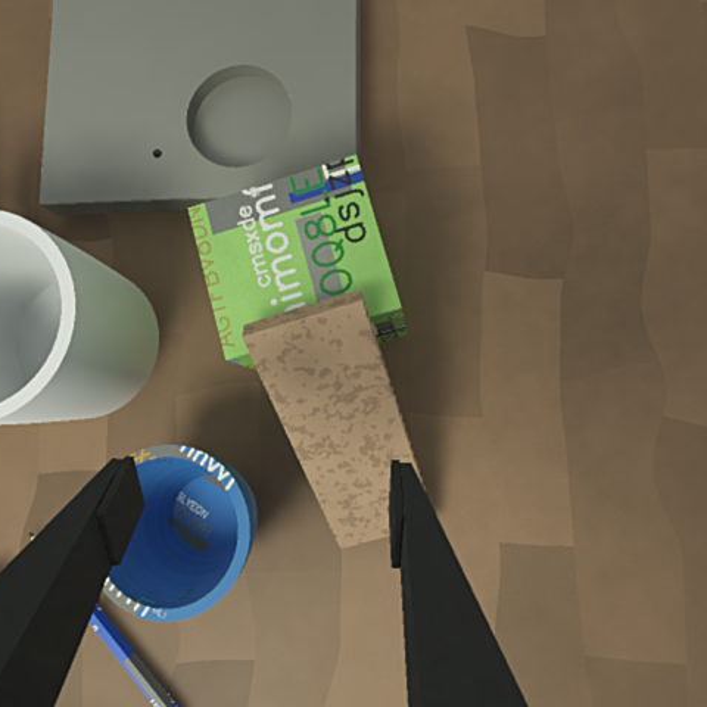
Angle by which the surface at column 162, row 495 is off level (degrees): 74°
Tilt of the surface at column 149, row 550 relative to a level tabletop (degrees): 75°
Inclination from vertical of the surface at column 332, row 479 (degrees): 50°
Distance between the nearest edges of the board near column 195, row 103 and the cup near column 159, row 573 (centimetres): 11.0 centimetres
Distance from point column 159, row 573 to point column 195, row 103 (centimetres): 20.4 centimetres
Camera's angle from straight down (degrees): 10°
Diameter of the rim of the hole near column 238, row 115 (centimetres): 4.8 centimetres
